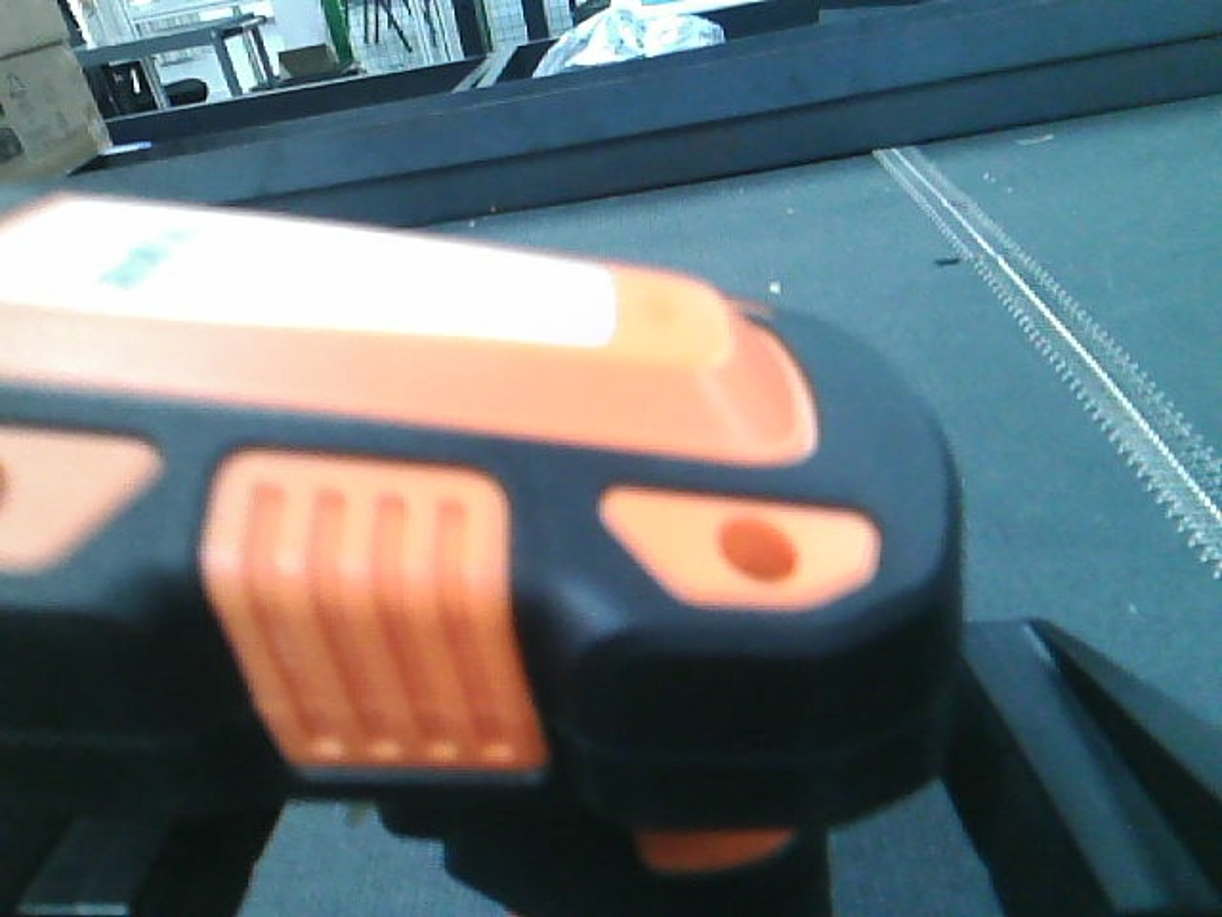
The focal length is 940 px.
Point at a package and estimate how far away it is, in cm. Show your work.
Position in the image: (52, 128)
Edges: (54, 46), (54, 176)
Apparent size = 176 − 46 = 130 px
True size ≈ 13.2 cm
Depth = focal length × true size / apparent size = 940 × 13.2 / 130 = 95.4 cm
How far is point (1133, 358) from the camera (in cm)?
38.3
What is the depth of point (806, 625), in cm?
6.0
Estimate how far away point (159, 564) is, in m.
0.061
